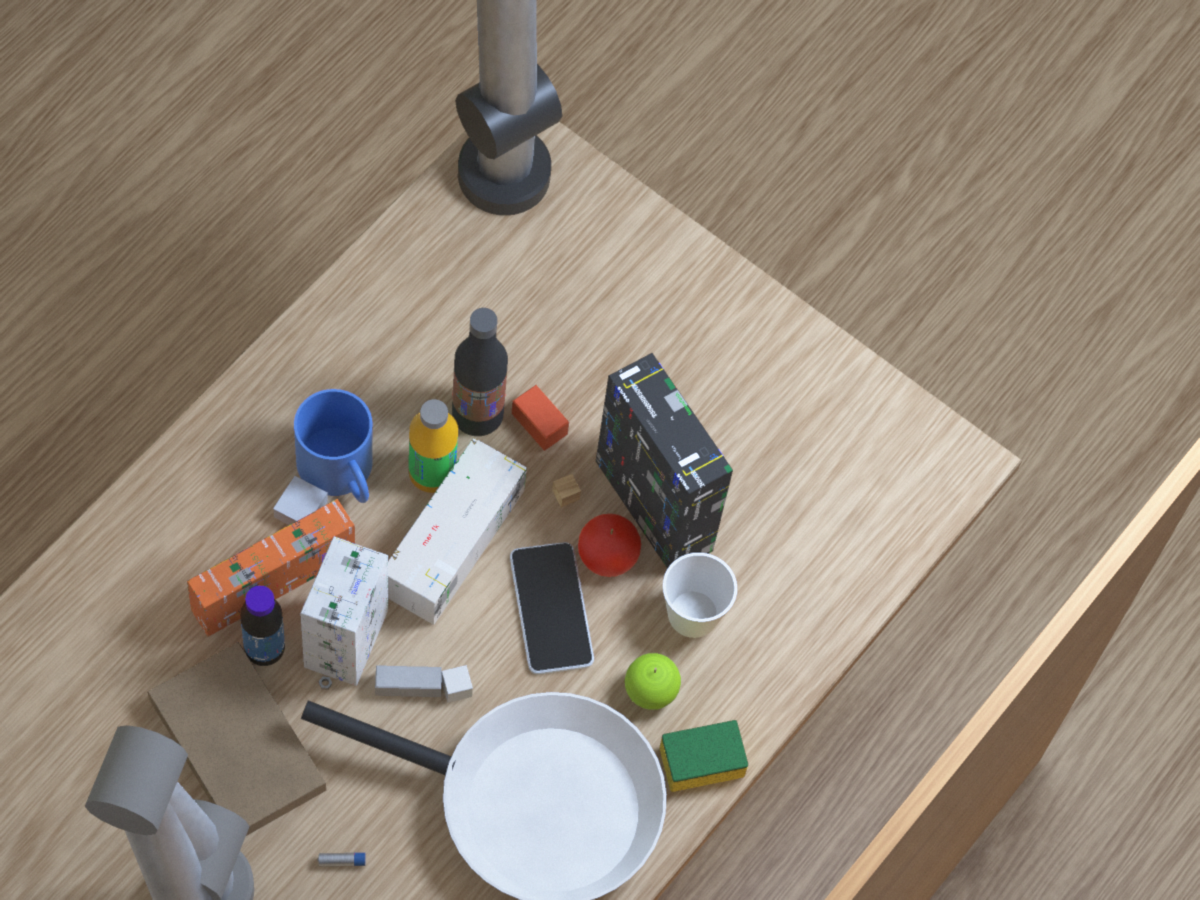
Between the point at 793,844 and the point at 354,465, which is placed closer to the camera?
the point at 354,465

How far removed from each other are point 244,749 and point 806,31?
1778mm

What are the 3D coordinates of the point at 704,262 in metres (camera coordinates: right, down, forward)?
(0.124, -0.223, 3.595)

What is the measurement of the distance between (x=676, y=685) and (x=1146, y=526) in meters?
0.552

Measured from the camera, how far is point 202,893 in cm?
306.1

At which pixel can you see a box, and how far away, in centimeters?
[662,461], 324.8 centimeters

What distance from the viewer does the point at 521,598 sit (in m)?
3.386

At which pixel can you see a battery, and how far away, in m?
(342, 859), 3.237 m

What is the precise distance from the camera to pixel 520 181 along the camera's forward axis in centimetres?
358.5

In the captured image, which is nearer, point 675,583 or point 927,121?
point 675,583

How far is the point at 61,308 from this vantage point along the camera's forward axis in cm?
431.0

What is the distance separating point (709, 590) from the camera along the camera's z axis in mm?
3395

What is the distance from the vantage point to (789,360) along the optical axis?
11.633 feet

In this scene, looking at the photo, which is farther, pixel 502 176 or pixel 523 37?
pixel 502 176

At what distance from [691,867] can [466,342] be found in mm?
994

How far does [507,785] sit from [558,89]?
1.524 meters

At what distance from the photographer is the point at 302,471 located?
3415 millimetres

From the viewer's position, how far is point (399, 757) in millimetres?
3261

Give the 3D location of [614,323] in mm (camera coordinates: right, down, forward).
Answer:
(17, -149, 3552)
